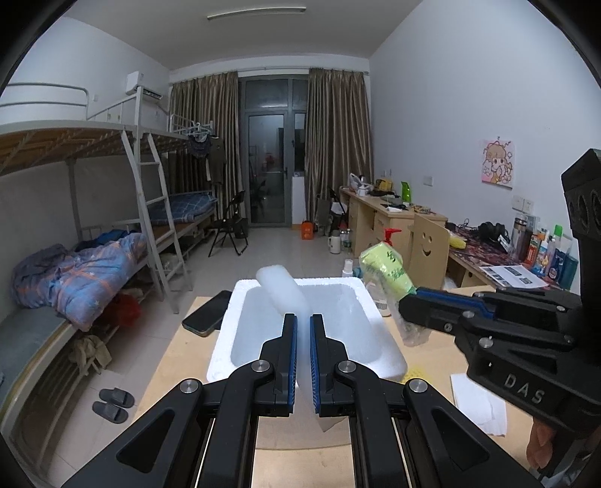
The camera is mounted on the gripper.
<question>In this picture, how far from the camera is the open white foam box near [387, 338], in mm? A rough figure will do. Answer in a sentence.</question>
<answer>The open white foam box near [387, 338] sits 211 mm from the camera.</answer>
<question>Camera distance of pixel [235, 451], in mm? A rough figure will do. Answer in a sentence.</question>
<answer>The camera is separated from pixel [235, 451] by 43 mm.</answer>
<question>From where the camera stands, is pixel [239, 99] or pixel [497, 307] closer? Answer in a sentence.</question>
<answer>Between pixel [239, 99] and pixel [497, 307], the lens is nearest to pixel [497, 307].</answer>
<question>What depth does the camera see pixel [476, 327] at, in mm? A rough figure will do. Answer in a sentence.</question>
<answer>Pixel [476, 327] has a depth from the camera of 83 mm.</answer>
<question>From where the camera stands, is pixel [218, 398] or pixel [261, 182] closer? Answer in a sentence.</question>
<answer>Measured from the camera, the closer of pixel [218, 398] and pixel [261, 182] is pixel [218, 398].</answer>
<question>depth from camera for pixel [406, 312]
Measure in mm. A rough figure will do. Answer in a sentence.</question>
<answer>In camera coordinates, pixel [406, 312] has a depth of 134 mm.</answer>
<question>Checking: how far is the open white foam box near [387, 338] from pixel [218, 398], in mm? A rough figure will do. Answer in a sentence.</question>
<answer>As the crow flies, the open white foam box near [387, 338] to pixel [218, 398] is 186 mm.</answer>
